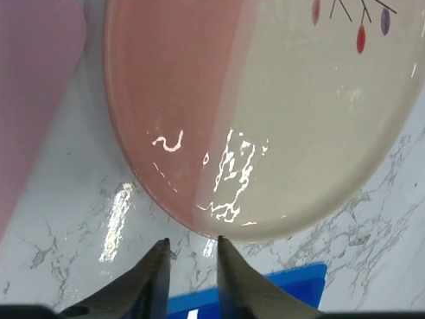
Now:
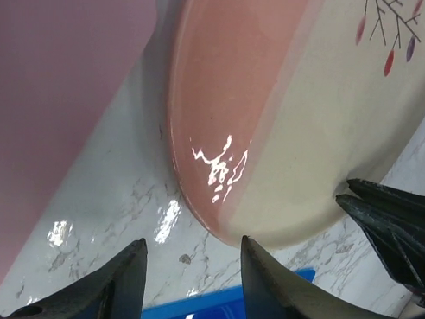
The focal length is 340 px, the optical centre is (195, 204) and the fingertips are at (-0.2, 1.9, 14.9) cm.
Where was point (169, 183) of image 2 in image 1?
[137, 180]
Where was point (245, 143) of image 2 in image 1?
[206, 135]
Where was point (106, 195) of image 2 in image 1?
[74, 195]
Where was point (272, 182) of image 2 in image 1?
[249, 173]
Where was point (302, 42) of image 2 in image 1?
[249, 28]
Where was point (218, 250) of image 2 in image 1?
[204, 245]
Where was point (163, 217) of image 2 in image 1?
[138, 214]
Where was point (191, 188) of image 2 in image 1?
[157, 185]
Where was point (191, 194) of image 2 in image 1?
[158, 191]
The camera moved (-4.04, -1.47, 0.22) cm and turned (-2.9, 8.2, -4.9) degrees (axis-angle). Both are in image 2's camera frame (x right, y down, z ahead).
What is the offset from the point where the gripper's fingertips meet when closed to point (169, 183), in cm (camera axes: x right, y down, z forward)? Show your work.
Match in image 1: (137, 180)
Lens distortion: small
Corrected for the turn = (137, 180) rotated by (2.9, -8.2, 4.9) degrees = (88, 154)
Disparity in x = 88 - 169 = -81 px
Pixels from centre = 88 - 195 = -107 px
Depth = (focal length * move right - pixels from centre * move ahead) / disparity = (340 * (-4.04) - (-107) * 0.22) / (-81) = (-1373.6 - (-23.54)) / (-81) = -1350.06 / (-81) = 16.7 cm
Right of the camera = (x - centre x) * depth / focal length = (169 - 195) * 16.7 / 340 = -1.3 cm
Down from the camera = (y - centre y) * depth / focal length = (183 - 204) * 16.7 / 340 = -1.0 cm
Offset = (right, down, depth) - fingertips = (-1.3, -1.0, 16.7) - (-0.2, 1.9, 14.9) = (-1.1, -2.9, 1.8) cm
Is that point where the fingertips would close? no
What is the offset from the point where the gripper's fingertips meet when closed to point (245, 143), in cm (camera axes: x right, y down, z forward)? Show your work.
Match in image 1: (206, 135)
Lens distortion: small
Corrected for the turn = (206, 135) rotated by (2.9, -8.2, 4.9) degrees = (164, 116)
Disparity in x = 164 - 245 = -81 px
Pixels from centre = 164 - 195 = -31 px
Depth = (focal length * move right - pixels from centre * move ahead) / disparity = (340 * (-4.04) - (-31) * 0.22) / (-81) = (-1373.6 - (-6.82)) / (-81) = -1366.78 / (-81) = 16.9 cm
Right of the camera = (x - centre x) * depth / focal length = (245 - 195) * 16.9 / 340 = 2.5 cm
Down from the camera = (y - centre y) * depth / focal length = (143 - 204) * 16.9 / 340 = -3.0 cm
Offset = (right, down, depth) - fingertips = (2.5, -3.0, 16.9) - (-0.2, 1.9, 14.9) = (2.7, -4.9, 2.0) cm
Is that point where the fingertips would close? no
